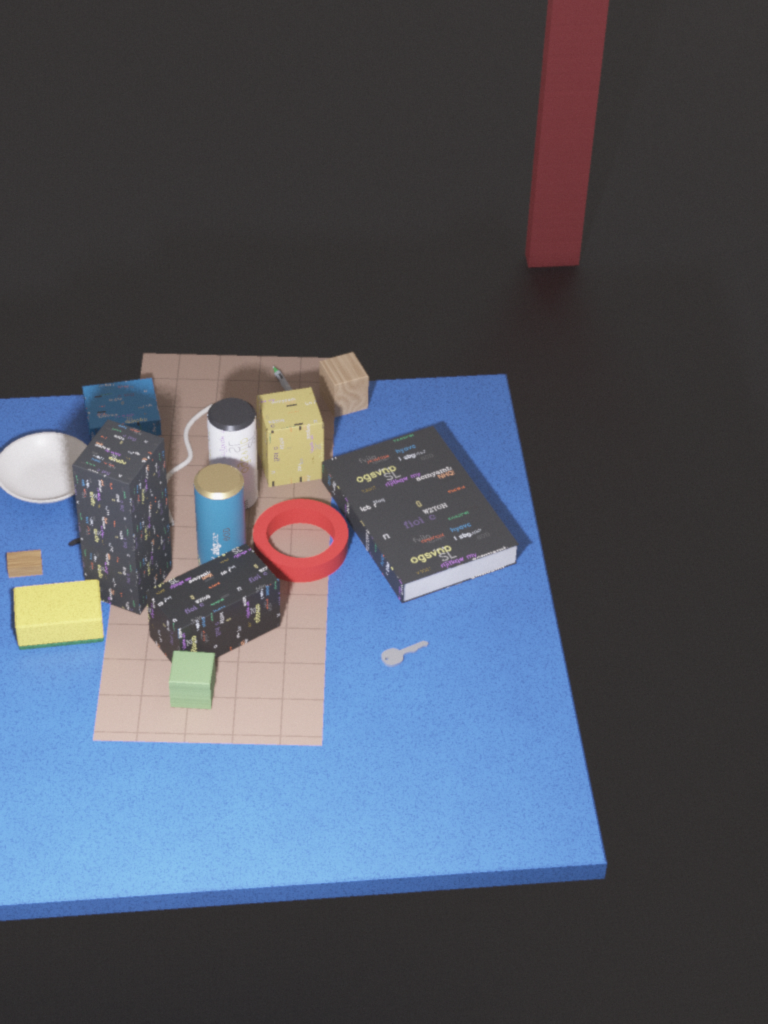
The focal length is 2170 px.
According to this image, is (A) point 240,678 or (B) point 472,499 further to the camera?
(B) point 472,499

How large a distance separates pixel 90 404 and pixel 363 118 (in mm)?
2047

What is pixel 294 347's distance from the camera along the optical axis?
393.4 centimetres

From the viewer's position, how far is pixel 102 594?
2.334m

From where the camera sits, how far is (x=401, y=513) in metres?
2.404

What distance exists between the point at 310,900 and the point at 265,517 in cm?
89.1

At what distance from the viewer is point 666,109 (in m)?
4.477

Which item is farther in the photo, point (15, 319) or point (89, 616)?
point (15, 319)

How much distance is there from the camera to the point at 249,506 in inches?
96.08

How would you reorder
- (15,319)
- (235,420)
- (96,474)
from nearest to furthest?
1. (96,474)
2. (235,420)
3. (15,319)

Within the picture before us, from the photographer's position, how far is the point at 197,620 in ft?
7.320

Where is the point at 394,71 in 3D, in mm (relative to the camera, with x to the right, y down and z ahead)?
(22, -925, 4549)

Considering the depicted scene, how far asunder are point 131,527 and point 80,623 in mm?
125

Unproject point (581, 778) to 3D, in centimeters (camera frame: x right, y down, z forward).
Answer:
(20.0, 27.0, 219.4)

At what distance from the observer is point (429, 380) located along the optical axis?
260.5cm

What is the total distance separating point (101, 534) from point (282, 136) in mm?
2259

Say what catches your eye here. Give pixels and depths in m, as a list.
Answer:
- box [290, 436]: 2.422 m
- can [219, 511]: 2.288 m

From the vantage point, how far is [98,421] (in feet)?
8.209
